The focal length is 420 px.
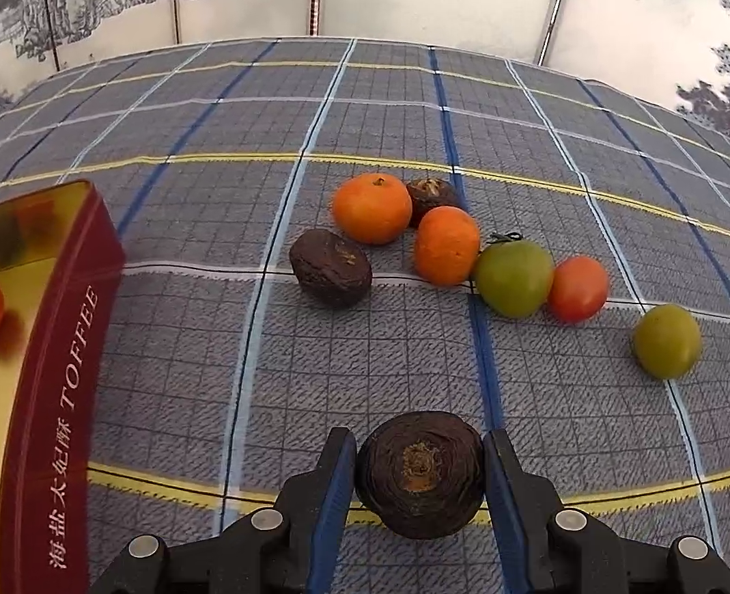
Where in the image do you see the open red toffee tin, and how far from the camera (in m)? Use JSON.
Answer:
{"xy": [67, 373], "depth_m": 0.137}

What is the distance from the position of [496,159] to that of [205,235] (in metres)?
0.213

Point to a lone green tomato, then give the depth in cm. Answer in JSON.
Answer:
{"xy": [666, 340], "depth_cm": 15.8}

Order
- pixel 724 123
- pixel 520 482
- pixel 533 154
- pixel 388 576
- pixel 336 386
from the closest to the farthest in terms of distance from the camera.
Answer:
pixel 520 482, pixel 388 576, pixel 336 386, pixel 533 154, pixel 724 123

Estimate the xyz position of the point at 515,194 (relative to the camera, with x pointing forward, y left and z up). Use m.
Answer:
(0.268, -0.101, 0.071)

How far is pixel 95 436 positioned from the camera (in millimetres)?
146

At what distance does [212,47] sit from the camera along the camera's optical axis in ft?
1.598

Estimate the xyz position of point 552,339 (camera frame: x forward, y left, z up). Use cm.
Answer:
(18.8, -9.0, -2.0)

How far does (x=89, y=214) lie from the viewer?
171 mm

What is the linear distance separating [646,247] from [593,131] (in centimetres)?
18.7

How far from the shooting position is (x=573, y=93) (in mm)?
443

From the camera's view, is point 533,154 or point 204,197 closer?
point 204,197

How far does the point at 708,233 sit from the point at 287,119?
14.58 inches

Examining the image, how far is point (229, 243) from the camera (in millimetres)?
222

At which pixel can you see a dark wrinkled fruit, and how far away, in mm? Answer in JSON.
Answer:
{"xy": [420, 475], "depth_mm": 110}

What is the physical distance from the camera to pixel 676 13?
21.38 inches

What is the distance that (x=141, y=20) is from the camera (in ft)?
2.936

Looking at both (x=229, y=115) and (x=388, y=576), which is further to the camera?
(x=229, y=115)

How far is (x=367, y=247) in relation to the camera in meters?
0.223

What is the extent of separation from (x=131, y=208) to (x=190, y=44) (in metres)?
0.434
